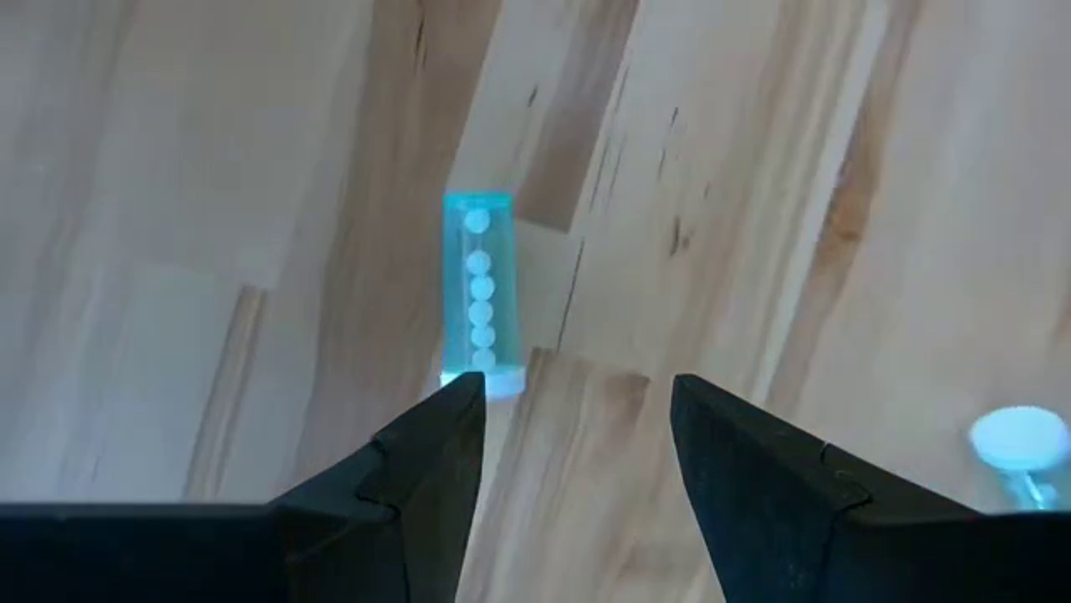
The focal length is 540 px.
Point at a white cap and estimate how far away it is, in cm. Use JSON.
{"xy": [1021, 438], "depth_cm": 20.8}
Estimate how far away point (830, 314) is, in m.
0.200
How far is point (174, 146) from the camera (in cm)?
17.6
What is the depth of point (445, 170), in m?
0.184
